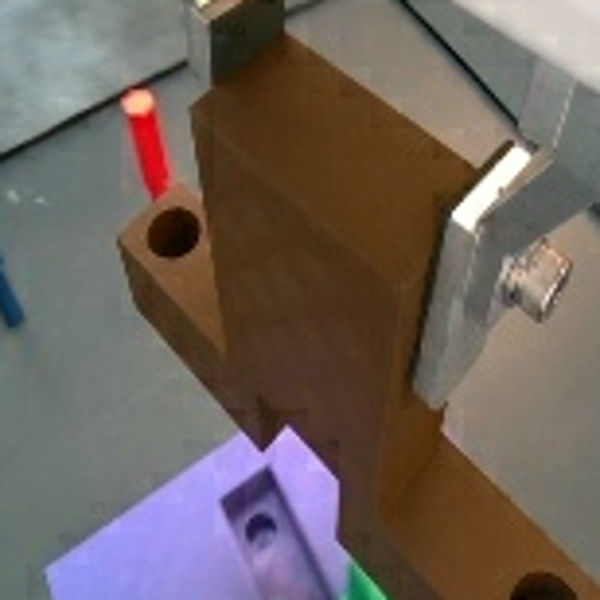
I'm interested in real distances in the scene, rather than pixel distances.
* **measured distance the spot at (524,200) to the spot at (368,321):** 0.04 m
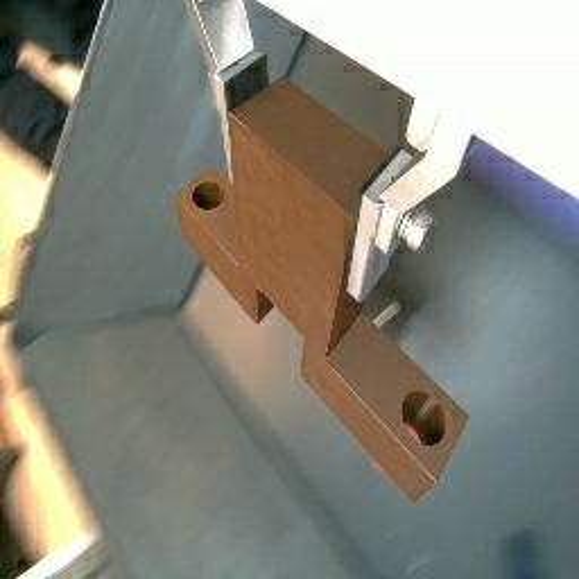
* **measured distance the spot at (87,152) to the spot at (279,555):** 0.43 m
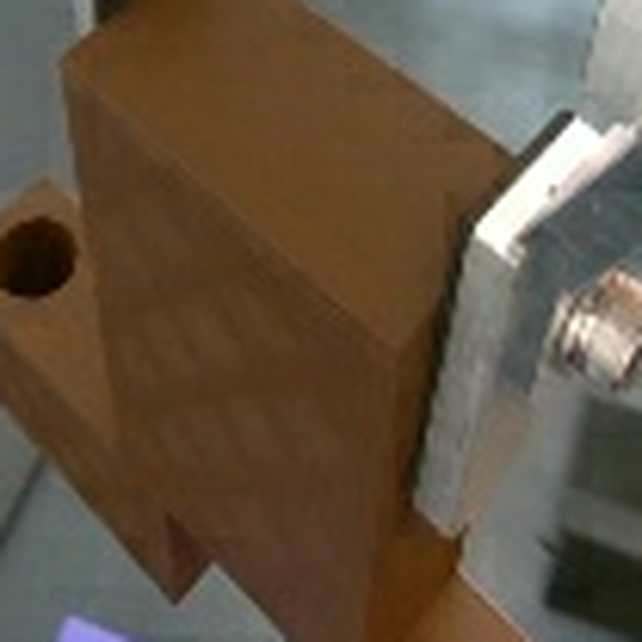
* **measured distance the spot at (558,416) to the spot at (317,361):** 0.46 m
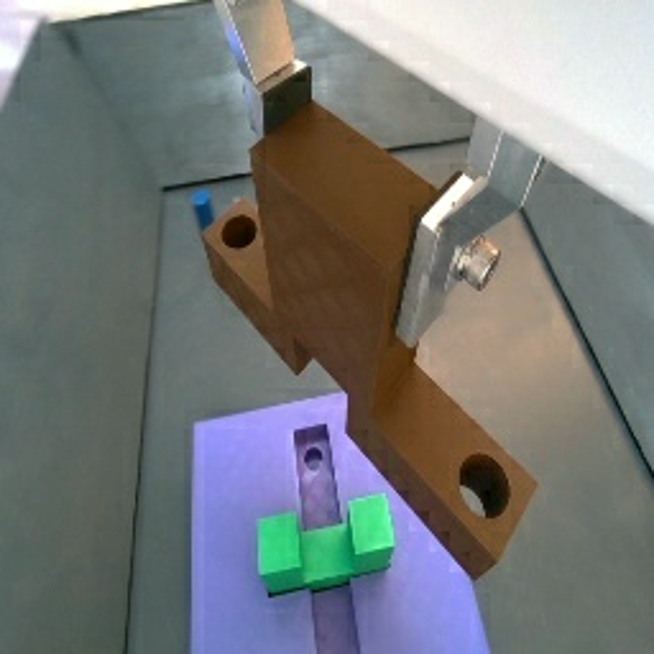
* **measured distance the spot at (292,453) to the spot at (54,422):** 0.23 m
